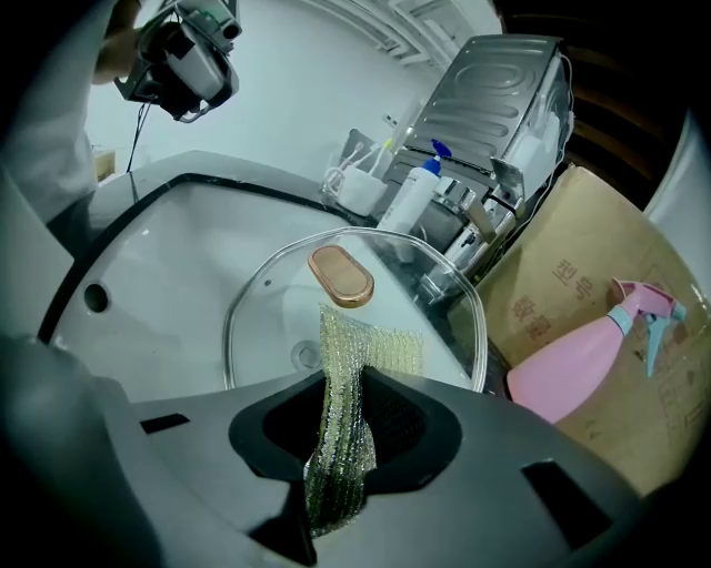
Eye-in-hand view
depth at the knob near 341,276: 13.2 cm.
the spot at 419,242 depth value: 24.5 cm.
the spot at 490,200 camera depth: 17.1 cm.
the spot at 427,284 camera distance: 24.1 cm.
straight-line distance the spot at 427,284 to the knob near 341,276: 16.3 cm.
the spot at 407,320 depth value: 18.9 cm.
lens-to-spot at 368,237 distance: 28.4 cm.
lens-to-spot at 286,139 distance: 139.0 cm.
